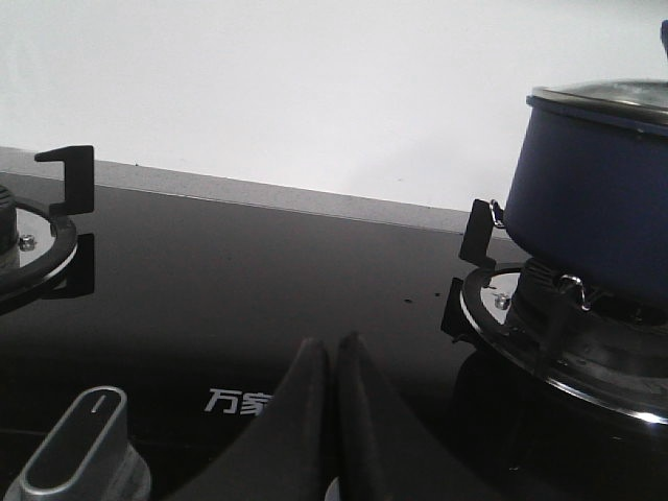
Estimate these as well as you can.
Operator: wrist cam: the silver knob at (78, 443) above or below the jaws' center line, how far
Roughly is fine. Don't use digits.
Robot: down by four centimetres
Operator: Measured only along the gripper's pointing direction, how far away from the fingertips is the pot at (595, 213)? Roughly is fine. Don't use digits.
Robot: fifteen centimetres
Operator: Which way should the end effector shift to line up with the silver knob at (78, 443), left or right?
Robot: left
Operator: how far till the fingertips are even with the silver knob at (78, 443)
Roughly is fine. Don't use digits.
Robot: three centimetres
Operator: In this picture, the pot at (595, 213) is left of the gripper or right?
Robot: right
